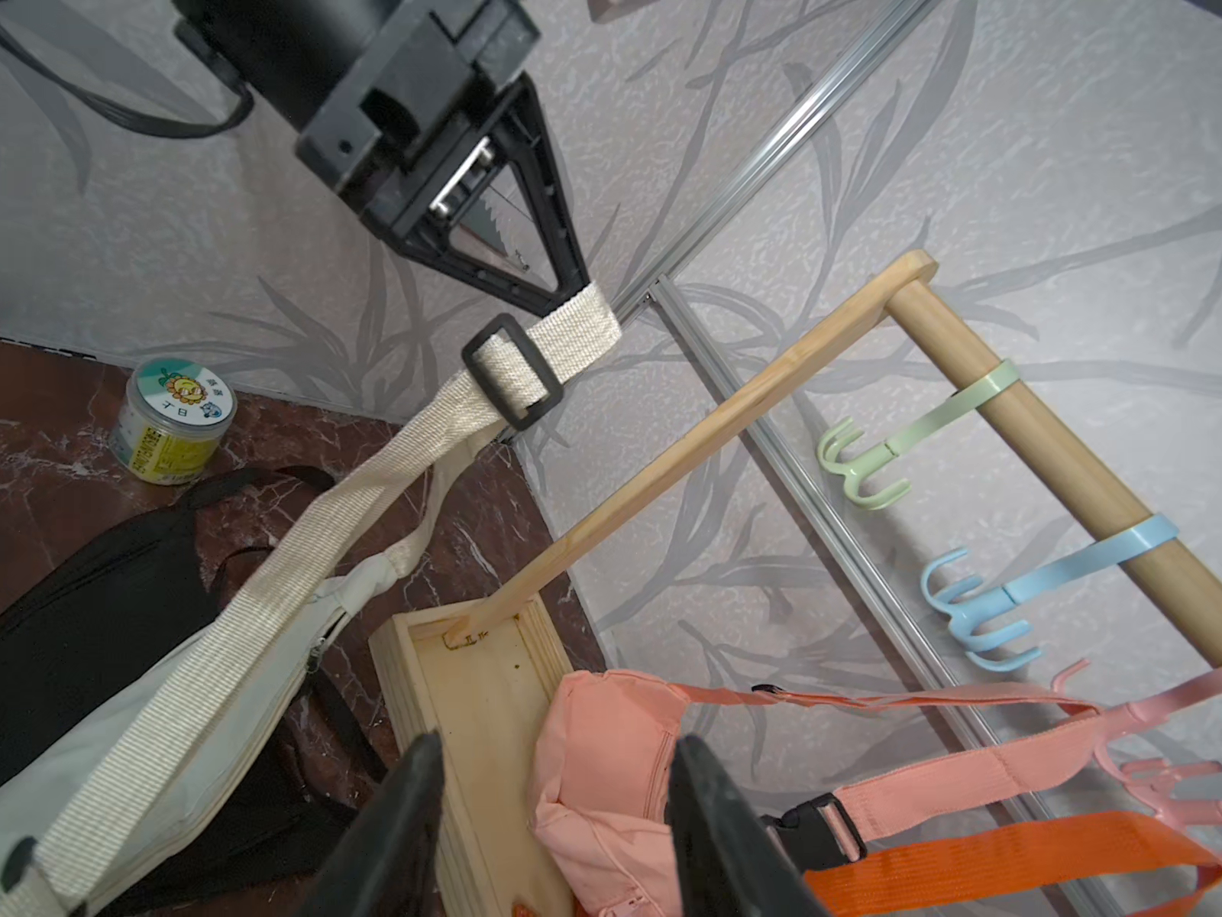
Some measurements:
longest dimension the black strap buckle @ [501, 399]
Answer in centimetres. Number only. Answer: 3.7
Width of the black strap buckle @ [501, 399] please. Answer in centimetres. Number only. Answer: 2.5
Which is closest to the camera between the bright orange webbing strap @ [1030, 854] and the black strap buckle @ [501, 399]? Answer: black strap buckle
